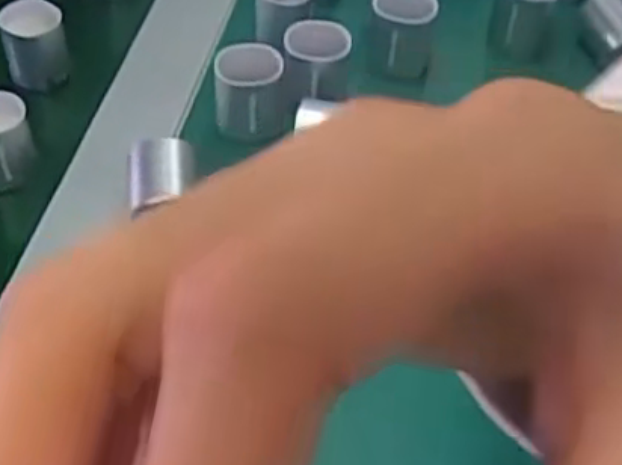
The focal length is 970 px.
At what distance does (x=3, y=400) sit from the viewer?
107 millimetres

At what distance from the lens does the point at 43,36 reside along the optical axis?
0.457m

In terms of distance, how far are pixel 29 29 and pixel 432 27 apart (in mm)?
193

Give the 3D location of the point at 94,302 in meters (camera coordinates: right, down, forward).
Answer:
(-0.025, 0.008, 0.111)

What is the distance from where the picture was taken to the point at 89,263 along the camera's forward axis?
0.370 feet

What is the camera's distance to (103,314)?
0.111 m

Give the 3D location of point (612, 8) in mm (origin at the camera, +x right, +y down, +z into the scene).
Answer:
(152, -113, 488)

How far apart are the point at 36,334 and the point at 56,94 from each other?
0.400m

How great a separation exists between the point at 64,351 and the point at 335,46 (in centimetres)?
34.5

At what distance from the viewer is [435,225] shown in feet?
0.325

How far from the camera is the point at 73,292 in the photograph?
111 millimetres

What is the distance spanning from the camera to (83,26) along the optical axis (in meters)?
0.530

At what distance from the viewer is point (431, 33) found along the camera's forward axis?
460mm

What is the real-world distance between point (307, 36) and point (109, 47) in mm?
158

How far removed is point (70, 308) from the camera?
0.362ft

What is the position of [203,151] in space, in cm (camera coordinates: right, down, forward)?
(-5.0, -3.8, 44.7)

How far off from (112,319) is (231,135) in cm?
33.4

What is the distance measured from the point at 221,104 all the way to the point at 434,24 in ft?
0.363
